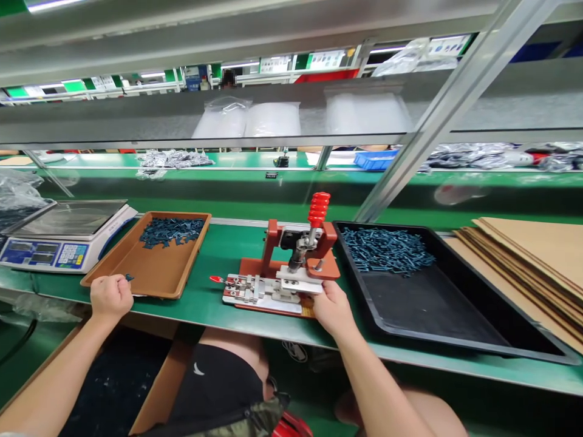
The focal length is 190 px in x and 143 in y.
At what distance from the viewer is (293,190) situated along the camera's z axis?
1.462 m

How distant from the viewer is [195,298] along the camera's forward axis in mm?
407

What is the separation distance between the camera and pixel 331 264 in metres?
0.410

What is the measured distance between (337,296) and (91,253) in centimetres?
61.8

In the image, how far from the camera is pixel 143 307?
1.173 ft

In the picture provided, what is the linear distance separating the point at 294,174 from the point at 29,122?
1291 mm

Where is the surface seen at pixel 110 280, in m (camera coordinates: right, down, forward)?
(-0.361, 0.176, 0.292)

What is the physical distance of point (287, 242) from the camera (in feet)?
1.194

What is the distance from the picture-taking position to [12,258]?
29.7 centimetres

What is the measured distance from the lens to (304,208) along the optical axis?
1.574 m

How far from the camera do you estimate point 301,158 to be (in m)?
1.514

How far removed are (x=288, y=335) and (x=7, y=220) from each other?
964 mm

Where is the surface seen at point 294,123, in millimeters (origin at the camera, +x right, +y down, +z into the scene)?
(6, -314, 510)

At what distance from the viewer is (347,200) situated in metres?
1.668

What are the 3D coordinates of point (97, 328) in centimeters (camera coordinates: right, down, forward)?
(-35.5, 28.6, 25.8)
